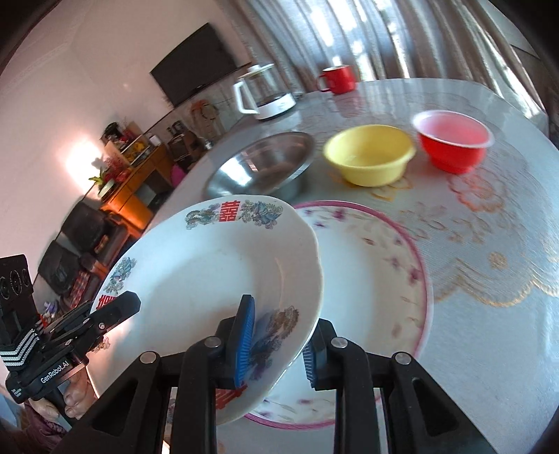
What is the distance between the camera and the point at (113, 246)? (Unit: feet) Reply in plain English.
The point at (113, 246) sits about 6.5 feet away.
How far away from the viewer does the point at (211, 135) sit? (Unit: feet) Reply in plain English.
7.0 feet.
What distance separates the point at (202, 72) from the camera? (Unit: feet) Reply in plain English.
Roughly 5.0 feet from the viewpoint.
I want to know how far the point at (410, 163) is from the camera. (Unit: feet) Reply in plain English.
Close to 0.8 feet.
